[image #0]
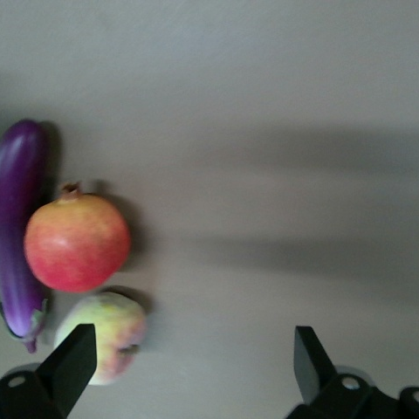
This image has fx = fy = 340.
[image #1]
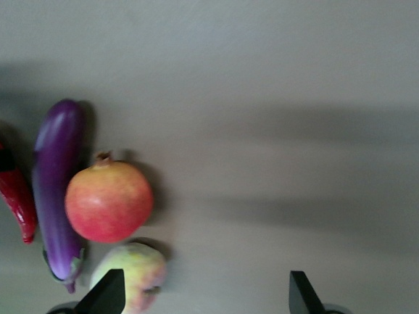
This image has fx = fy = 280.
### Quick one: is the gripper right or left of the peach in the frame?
right

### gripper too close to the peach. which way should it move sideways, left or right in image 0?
right

